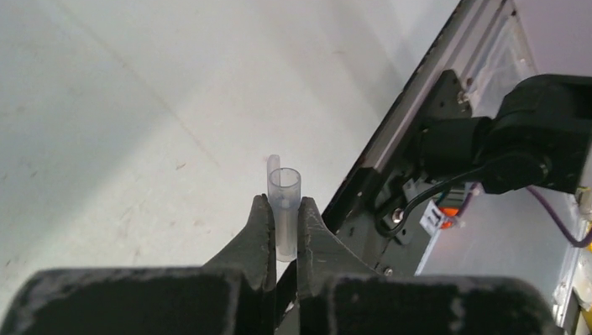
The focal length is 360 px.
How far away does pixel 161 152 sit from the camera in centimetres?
21.9

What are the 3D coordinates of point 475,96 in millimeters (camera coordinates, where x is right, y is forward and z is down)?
(223, 444, -87)

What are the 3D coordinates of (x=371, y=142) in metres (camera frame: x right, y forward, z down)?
(0.071, 0.340, -0.024)

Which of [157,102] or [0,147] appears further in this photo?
[157,102]

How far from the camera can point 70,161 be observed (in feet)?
0.621

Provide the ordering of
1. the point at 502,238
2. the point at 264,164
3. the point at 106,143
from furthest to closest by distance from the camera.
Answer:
the point at 502,238 → the point at 264,164 → the point at 106,143

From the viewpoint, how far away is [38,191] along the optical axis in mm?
181

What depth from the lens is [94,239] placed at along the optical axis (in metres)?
0.197

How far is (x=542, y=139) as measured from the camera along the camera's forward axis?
25.7 centimetres

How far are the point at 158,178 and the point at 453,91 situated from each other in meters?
0.330

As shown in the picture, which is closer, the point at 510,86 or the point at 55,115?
the point at 55,115

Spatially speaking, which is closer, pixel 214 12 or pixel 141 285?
pixel 141 285

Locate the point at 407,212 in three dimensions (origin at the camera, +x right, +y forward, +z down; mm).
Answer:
(108, 348, 44)

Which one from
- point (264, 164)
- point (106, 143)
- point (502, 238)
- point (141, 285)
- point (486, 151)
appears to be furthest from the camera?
point (502, 238)

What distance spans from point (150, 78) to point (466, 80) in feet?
1.213

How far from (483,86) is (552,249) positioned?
1.232 ft

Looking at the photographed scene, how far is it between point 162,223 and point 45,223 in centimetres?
6.0

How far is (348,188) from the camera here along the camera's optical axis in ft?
1.051

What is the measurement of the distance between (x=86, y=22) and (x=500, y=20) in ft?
1.681

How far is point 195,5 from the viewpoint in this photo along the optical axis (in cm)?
23.0

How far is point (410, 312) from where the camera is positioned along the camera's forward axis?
0.032 meters

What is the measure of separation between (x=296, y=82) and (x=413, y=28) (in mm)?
174

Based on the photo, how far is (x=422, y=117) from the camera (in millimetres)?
363
